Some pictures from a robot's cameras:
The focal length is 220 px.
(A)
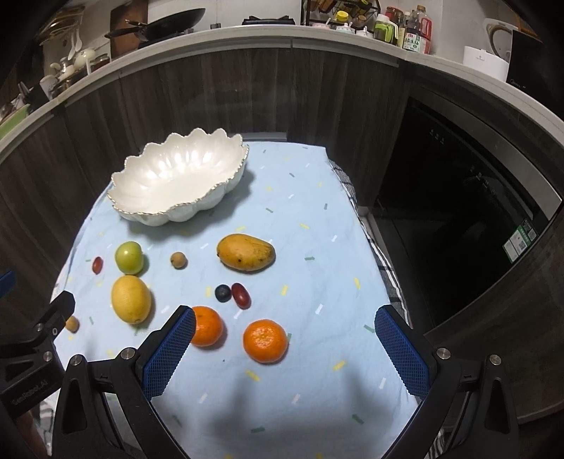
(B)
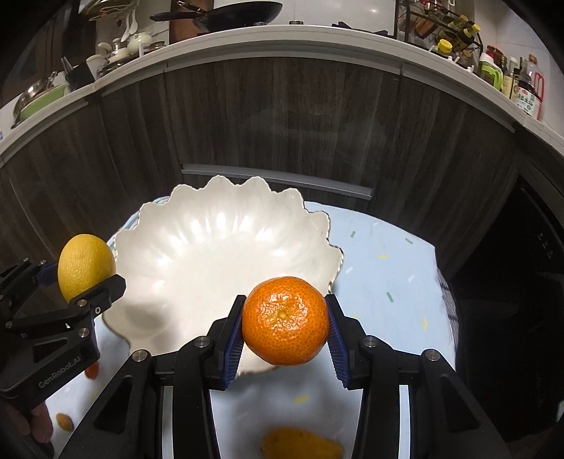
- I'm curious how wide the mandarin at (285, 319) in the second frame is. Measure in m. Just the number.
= 0.039
